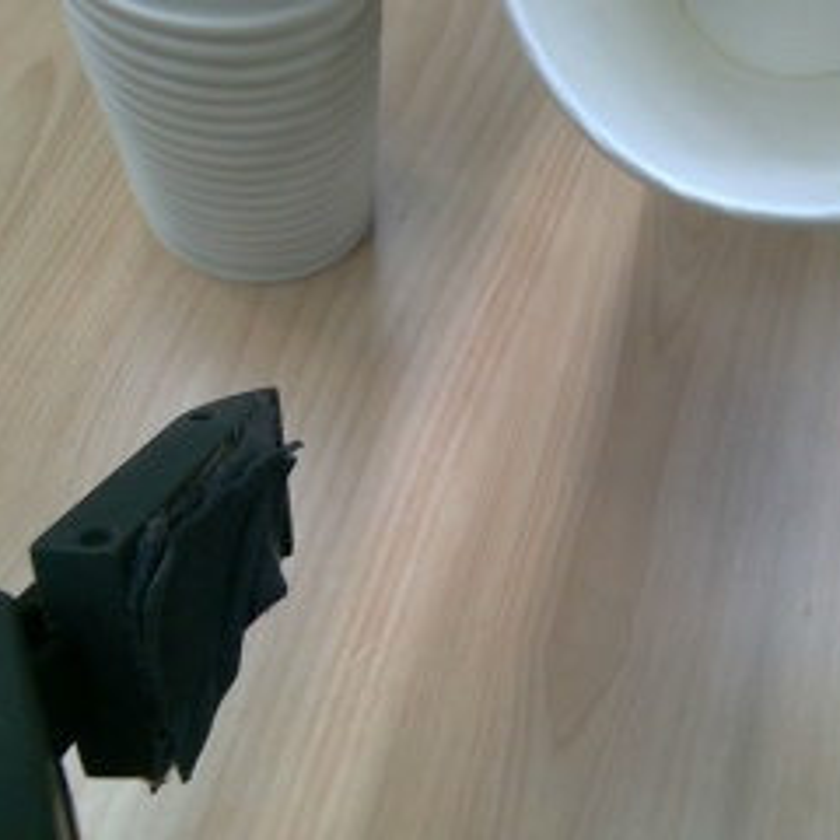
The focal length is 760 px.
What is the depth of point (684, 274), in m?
0.264
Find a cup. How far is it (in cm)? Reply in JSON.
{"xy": [232, 78], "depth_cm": 16.3}
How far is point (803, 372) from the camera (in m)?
0.259
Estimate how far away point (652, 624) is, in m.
0.216
